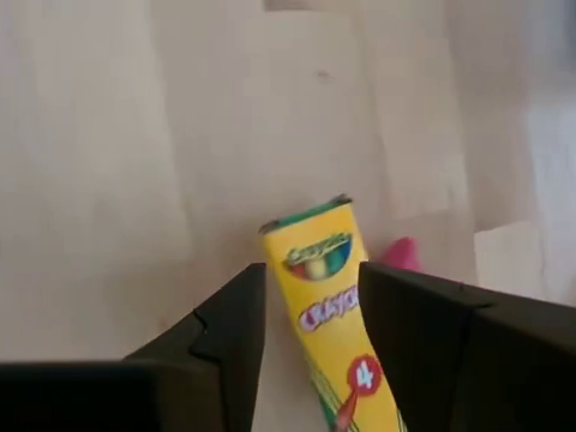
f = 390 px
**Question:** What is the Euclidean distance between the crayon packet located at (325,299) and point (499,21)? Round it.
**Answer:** 18 cm

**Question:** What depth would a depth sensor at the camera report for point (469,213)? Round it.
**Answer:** 20 cm

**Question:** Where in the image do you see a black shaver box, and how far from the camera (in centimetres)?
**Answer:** The camera can't see the black shaver box from here.

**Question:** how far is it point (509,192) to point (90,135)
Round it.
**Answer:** 20 cm

